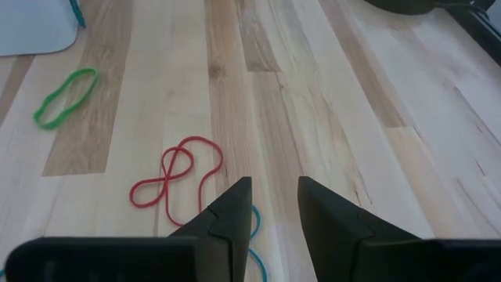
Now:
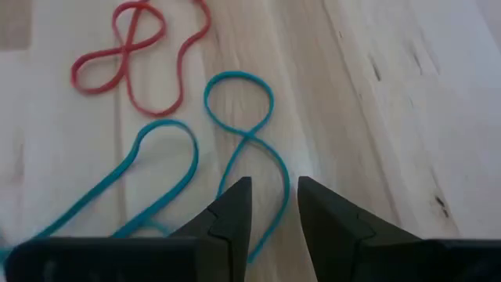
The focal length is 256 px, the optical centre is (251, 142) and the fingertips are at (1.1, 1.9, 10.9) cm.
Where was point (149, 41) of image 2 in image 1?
[182, 173]
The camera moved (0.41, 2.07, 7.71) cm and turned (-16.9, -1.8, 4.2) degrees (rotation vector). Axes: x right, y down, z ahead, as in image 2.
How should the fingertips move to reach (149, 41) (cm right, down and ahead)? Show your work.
In image 1: (182, 173)
Lens distortion: small
Without the rotation = (182, 173) rotated by (16.9, 1.8, -4.2) degrees = (190, 102)
Disparity in y = 102 - 41 = 61 px
Pixels from centre = 102 - 142 = -40 px
Depth = (focal length · move down - pixels from centre · move ahead) / disparity = (256 · 2.07 - (-40) · 7.71) / 61 = (529.92 - (-308.4)) / 61 = 838.32 / 61 = 13.7 cm
Right of the camera = (x - centre x) · depth / focal length = (149 - 251) · 13.7 / 256 = -5.5 cm
Down from the camera = (y - centre y) · depth / focal length = (41 - 142) · 13.7 / 256 = -5.4 cm
From the fingertips = (right, down, depth) - fingertips = (-5.5, -5.4, 13.7) - (1.1, 1.9, 10.9) = (-6.6, -7.3, 2.8) cm
Would the fingertips close on that exact spot? no
